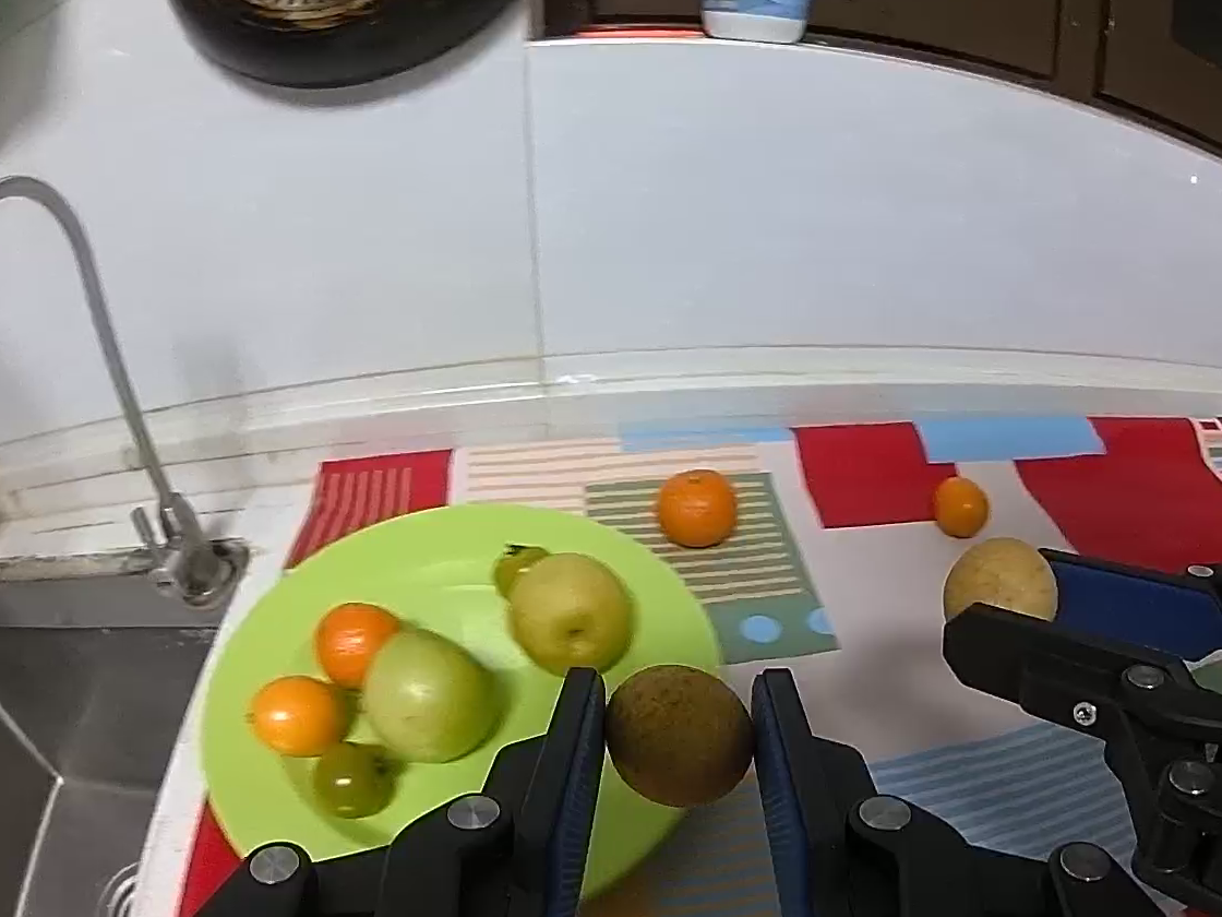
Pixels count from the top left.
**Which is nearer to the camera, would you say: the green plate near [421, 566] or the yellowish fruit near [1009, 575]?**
It looks like the yellowish fruit is nearer.

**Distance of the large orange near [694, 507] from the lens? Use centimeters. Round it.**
It's roughly 33 cm from the lens.

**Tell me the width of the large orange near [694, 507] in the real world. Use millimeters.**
41 mm, roughly.

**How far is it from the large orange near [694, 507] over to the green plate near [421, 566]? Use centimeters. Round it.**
~14 cm

